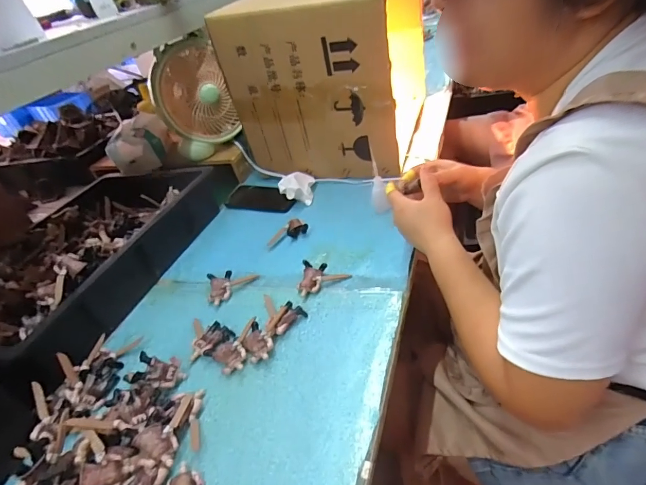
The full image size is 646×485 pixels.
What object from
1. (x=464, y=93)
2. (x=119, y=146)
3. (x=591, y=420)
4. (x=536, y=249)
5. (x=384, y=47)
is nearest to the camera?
(x=536, y=249)

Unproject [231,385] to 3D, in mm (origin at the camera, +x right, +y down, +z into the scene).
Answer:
(-112, 177, 495)

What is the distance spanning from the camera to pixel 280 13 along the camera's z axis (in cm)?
62.8

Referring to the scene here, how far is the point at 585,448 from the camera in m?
0.449

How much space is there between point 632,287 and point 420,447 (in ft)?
1.180

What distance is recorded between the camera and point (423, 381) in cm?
58.8

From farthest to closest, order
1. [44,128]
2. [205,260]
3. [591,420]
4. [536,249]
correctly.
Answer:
[44,128]
[205,260]
[591,420]
[536,249]

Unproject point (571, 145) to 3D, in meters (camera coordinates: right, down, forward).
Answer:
(0.193, -0.075, 0.286)

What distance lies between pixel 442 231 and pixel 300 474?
32.0 centimetres

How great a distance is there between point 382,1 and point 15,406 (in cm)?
70.7

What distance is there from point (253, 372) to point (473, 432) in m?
0.318

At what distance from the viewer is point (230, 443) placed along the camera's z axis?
0.437 metres

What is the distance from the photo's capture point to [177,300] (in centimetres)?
64.2

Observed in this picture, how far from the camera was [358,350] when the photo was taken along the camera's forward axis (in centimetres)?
48.7

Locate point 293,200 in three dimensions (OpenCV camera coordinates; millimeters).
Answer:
(-56, -83, 771)

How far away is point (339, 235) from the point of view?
68.0 centimetres

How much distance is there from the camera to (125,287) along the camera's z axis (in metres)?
0.636

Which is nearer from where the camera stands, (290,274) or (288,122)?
(290,274)

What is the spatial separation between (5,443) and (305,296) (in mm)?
373

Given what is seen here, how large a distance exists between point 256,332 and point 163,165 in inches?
22.62

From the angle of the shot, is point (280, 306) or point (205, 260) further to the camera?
point (205, 260)

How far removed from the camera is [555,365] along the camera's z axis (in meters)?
0.336

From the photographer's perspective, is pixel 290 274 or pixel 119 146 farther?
pixel 119 146
